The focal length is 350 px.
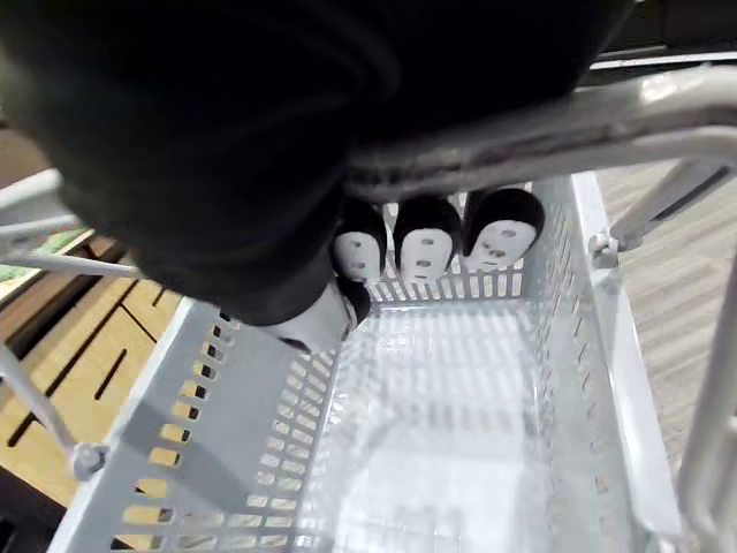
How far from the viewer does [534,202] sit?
3.26 inches

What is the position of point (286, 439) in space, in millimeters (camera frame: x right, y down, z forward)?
(-63, 127, 295)

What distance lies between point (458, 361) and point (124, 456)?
272 millimetres

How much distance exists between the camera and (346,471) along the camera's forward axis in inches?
12.43

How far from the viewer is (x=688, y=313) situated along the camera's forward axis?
79.7 cm

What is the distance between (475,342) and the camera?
34.3 centimetres

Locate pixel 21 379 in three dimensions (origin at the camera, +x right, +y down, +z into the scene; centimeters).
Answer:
(-17.3, 4.5, 17.4)

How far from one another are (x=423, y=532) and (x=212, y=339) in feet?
0.720

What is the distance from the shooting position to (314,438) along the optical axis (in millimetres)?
329

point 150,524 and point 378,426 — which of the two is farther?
point 378,426

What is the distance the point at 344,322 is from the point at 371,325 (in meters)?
0.291

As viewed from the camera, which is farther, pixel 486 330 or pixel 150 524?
pixel 486 330

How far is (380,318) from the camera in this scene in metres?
0.392

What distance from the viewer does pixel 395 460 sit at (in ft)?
1.016

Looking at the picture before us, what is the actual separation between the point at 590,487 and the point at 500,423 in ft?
0.503

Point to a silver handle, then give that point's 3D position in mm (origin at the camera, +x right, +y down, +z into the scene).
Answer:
(554, 120), at (28, -24, 50)

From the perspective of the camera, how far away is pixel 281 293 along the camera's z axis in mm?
70
